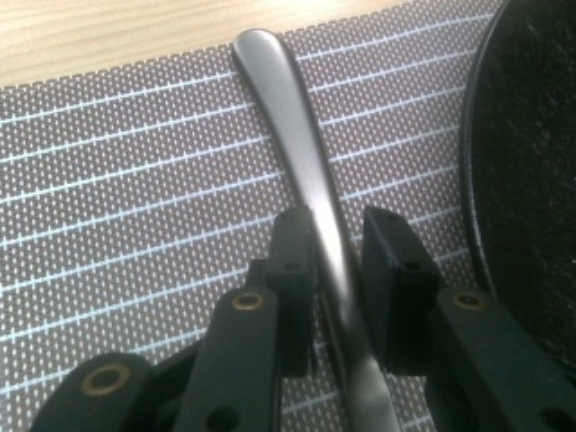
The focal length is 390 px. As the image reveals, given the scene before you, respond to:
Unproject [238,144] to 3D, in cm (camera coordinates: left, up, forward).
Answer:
(1.5, 2.2, 12.0)

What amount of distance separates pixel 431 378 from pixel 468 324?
0.67 inches

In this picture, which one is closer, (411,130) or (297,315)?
(297,315)

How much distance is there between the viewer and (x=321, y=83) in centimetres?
12.7

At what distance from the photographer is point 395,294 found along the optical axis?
0.236 feet

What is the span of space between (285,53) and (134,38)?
0.198ft

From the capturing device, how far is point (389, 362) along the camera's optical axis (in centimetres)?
7.7

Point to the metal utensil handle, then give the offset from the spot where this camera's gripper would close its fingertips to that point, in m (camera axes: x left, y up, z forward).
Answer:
(299, 153), offset (0.010, 0.024, -0.012)

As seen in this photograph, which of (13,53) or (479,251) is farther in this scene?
(13,53)

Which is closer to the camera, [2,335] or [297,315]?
[297,315]

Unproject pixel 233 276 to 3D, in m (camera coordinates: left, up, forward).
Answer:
(0.015, -0.017, 0.109)

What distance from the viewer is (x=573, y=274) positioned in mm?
97

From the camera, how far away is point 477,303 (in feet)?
0.22

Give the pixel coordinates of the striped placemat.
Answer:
(125, 207)

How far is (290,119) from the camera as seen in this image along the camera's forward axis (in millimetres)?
102

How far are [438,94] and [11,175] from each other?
0.13 m

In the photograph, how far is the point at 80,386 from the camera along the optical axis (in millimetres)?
56

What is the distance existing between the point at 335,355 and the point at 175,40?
0.368 feet

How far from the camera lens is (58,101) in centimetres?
12.2
